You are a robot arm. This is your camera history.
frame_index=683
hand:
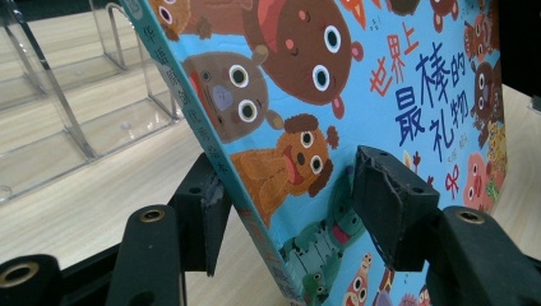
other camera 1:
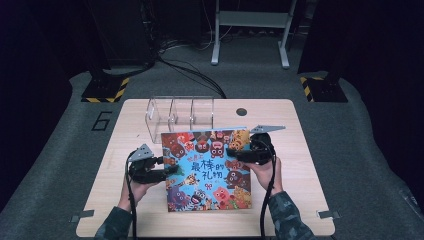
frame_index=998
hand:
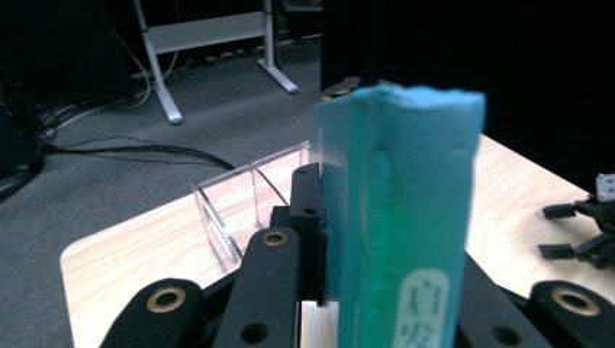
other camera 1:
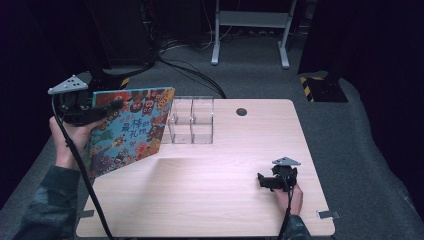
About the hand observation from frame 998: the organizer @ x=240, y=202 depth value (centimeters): 52.3
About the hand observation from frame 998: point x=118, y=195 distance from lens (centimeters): 137.3
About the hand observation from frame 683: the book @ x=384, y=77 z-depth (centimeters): 12.8
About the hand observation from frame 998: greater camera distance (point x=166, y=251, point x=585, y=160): point x=585, y=160
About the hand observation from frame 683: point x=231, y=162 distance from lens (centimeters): 7.5
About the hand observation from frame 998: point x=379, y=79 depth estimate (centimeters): 182.0
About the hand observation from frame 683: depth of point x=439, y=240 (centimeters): 6.6
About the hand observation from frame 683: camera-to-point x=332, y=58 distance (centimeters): 9.8
